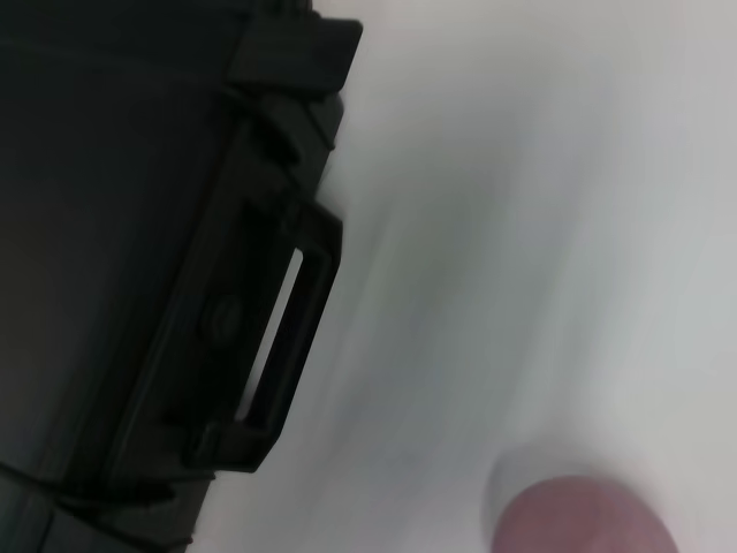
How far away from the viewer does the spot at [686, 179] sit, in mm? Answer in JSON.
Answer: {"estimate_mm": 310}
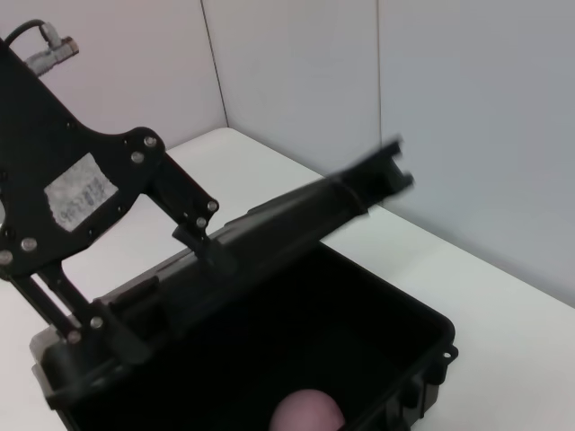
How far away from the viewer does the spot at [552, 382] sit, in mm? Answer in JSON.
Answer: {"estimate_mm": 482}
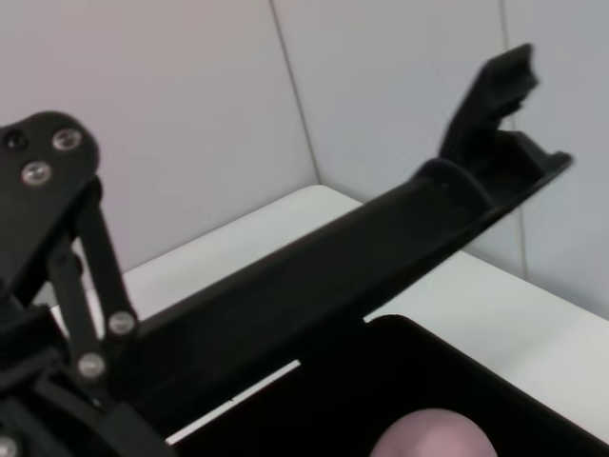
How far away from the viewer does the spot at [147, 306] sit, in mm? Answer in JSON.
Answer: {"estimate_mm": 672}
